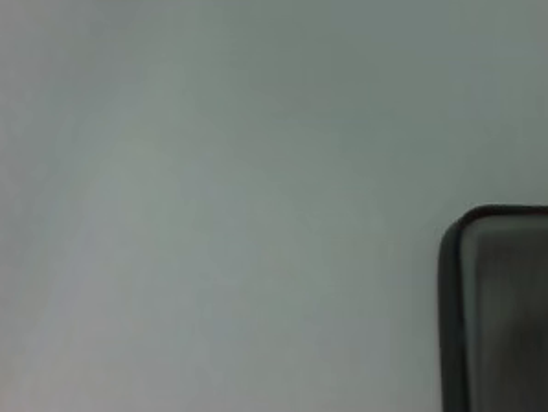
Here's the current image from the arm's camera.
**Estimate the real-world distance between the surface at (296, 85) and the surface at (377, 6).**
Approximately 1.2 inches.

**How far is the surface at (449, 52) from me, looking through this camera?**
Approximately 10.6 inches.

**Distance, the surface at (449, 52) to the surface at (234, 286)?**
Approximately 3.1 inches.

**Compute the depth of the surface at (79, 39) in camera coordinates.**
Approximately 10.1 inches.

